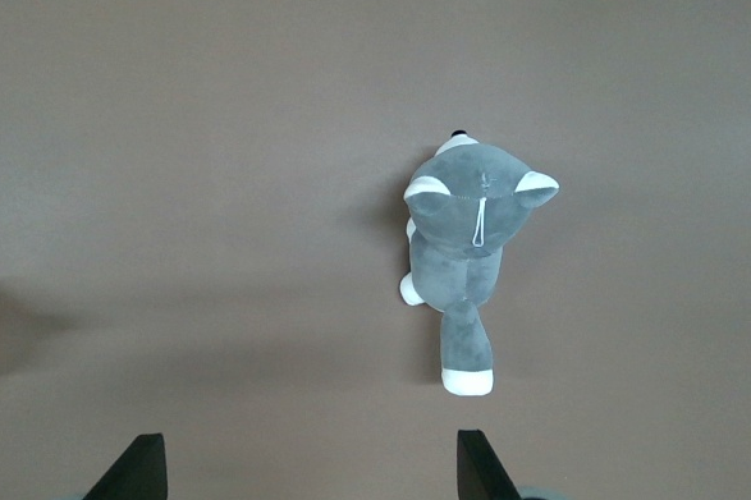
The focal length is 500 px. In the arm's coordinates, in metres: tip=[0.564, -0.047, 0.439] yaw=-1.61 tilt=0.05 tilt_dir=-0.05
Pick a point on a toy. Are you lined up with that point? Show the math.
Toy: pixel (471, 198)
Where the gripper would land: (332, 285)
Offset right in the picture ≈ 0.128 m
Offset up in the picture ≈ 0.095 m
Picture right, in the arm's axes = (cos(yaw), sin(yaw)) = (cos(-1.61), sin(-1.61)) = (-0.039, -0.999)
Picture up, in the arm's axes = (-sin(yaw), cos(yaw)) = (0.999, -0.039)
Move = offset right × picture right + offset up × picture up = 0.128 × (-0.039, -0.999) + 0.095 × (0.999, -0.039) = (0.090, -0.132) m
New position = tip + move = (0.564, -0.047) + (0.090, -0.132) = (0.654, -0.179) m
Length of the move = √(0.090² + (-0.132)²) = 0.160 m
Lined up (within 0.02 m)? 0.160 ≥ 0.02, so no
